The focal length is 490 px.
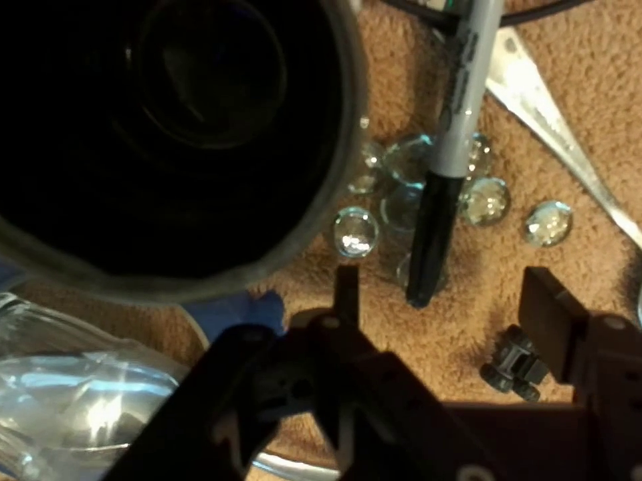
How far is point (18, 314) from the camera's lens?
156 mm

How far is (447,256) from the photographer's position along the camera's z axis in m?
0.18

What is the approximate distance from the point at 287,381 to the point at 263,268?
0.04 metres

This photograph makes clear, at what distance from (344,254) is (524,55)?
3.52 inches

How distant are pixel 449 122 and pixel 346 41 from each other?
3.21 inches

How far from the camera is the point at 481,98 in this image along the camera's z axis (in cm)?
14.7

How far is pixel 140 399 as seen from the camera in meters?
0.16

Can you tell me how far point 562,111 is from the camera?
0.535 ft

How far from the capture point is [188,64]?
0.501ft

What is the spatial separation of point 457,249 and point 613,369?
0.291 ft

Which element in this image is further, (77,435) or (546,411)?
(77,435)

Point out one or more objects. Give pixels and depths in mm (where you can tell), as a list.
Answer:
- clear container (72, 387)
- cap (435, 234): 163 mm
- marker (452, 157): 152 mm

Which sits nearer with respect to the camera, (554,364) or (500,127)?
(554,364)

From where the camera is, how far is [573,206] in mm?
177

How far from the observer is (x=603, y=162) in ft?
0.56

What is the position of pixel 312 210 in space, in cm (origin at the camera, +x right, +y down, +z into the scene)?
(-0.1, -0.5, 8.9)

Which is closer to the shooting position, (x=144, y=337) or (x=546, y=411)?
(x=546, y=411)

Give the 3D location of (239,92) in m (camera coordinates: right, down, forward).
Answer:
(-0.025, -0.047, 0.156)
